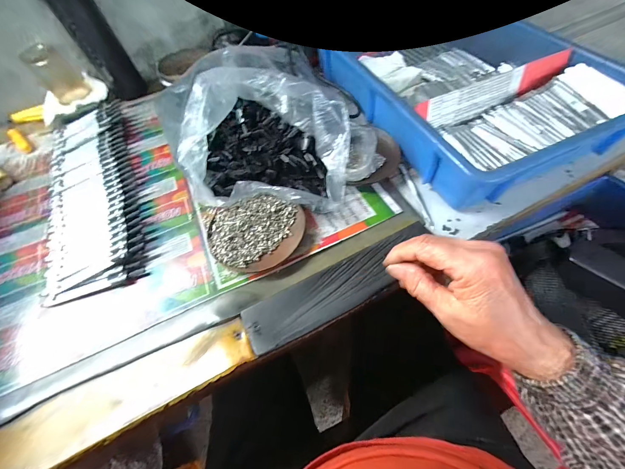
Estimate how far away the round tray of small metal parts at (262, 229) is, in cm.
31.4
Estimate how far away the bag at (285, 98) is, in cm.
33.2
